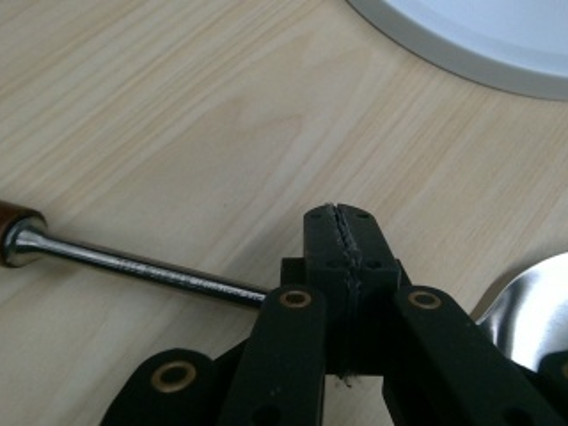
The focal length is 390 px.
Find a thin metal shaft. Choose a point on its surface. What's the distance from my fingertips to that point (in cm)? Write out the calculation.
Where the fingertips would meet: at (334, 238), depth ≈ 11.4 cm
Thin metal shaft: at (31, 244), depth ≈ 10.9 cm
Ahead = object depth - fingertip depth = 10.9 - 11.4 = -0.5 cm
Right of the fingertips ≈ -8.6 cm
Down from the fingertips ≈ 0.1 cm
Distance = √(ahead² + right² + down²) = √((-0.5)² + (-8.6)² + 0.1²) = 8.6 cm
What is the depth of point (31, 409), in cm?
10.5
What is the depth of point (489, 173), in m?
0.135
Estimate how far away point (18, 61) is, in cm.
14.0
